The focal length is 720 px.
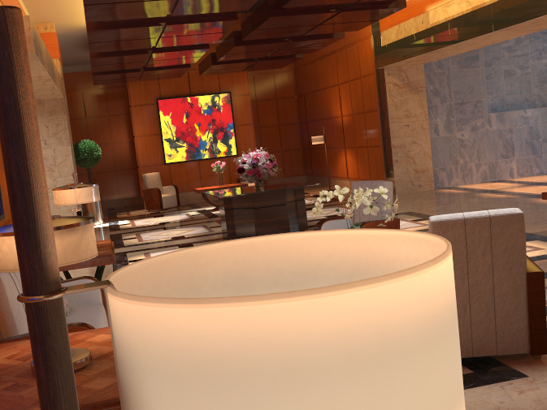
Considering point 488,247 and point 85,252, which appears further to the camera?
point 488,247

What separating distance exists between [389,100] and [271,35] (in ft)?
13.0

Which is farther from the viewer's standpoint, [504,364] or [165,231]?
[165,231]

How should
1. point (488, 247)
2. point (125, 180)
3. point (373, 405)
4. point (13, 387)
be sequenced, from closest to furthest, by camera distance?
1. point (373, 405)
2. point (13, 387)
3. point (488, 247)
4. point (125, 180)

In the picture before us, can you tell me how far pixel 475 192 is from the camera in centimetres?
1445

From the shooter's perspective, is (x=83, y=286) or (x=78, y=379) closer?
(x=83, y=286)

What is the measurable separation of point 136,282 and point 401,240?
0.86ft

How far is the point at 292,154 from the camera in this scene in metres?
22.2

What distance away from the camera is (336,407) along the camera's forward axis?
49 centimetres

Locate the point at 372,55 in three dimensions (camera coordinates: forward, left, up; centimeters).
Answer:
(1588, -217, 328)

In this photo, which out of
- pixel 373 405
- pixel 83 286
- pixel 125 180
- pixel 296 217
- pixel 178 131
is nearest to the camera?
pixel 373 405

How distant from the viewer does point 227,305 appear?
49 cm

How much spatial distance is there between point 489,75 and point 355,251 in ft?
54.6

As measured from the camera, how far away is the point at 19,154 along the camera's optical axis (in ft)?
1.80

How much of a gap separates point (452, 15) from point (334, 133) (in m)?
7.04

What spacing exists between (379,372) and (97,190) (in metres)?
6.94

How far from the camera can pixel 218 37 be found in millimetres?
12075

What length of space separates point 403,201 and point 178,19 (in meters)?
6.03

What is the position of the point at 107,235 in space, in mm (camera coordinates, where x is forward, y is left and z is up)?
(14025, 3240, -588)

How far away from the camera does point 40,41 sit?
914cm

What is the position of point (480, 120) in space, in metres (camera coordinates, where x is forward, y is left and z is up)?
(16.15, -4.62, 1.88)

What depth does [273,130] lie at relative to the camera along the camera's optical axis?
22.0 metres

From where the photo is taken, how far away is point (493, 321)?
4.38 metres
